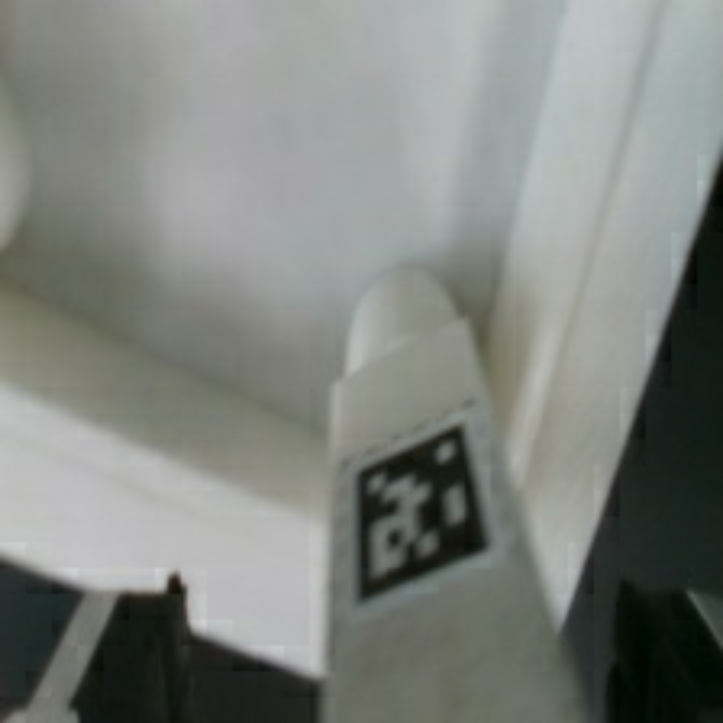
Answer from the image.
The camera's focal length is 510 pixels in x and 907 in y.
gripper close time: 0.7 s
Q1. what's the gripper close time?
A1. 0.7 s

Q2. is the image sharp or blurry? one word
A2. blurry

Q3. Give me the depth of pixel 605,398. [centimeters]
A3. 12

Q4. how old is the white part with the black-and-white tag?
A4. Can't tell its age from a photo.

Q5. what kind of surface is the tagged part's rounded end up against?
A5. white panel with raised edges

